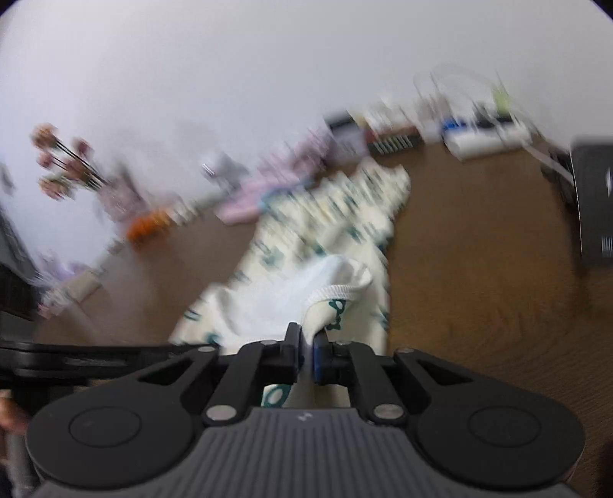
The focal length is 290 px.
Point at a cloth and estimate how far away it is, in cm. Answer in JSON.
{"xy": [290, 166], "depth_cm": 56.2}
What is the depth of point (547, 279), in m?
0.158
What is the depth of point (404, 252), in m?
0.258
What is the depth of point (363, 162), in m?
0.536
